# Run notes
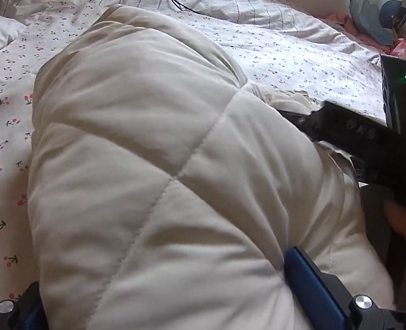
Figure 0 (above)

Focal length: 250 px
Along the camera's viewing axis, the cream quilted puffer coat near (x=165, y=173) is 7.8 centimetres out.
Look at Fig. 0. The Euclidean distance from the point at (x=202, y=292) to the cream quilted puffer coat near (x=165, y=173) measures 3.9 centimetres.
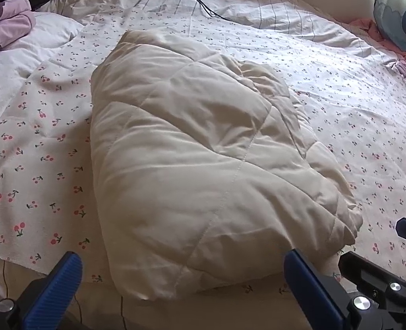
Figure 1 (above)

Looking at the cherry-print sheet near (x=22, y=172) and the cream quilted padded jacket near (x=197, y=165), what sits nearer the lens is the cream quilted padded jacket.
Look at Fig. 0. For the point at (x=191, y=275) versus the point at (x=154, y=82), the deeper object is the point at (x=154, y=82).
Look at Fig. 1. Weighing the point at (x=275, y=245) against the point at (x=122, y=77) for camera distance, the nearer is the point at (x=275, y=245).
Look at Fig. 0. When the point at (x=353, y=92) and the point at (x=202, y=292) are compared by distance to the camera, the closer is the point at (x=202, y=292).
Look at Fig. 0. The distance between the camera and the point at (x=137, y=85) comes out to 8.8 centimetres.
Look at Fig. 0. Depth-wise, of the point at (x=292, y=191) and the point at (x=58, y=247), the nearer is the point at (x=58, y=247).
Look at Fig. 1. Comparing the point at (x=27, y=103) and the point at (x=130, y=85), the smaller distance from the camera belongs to the point at (x=130, y=85).
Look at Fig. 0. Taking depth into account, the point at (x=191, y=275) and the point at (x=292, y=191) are 6.4 centimetres apart.
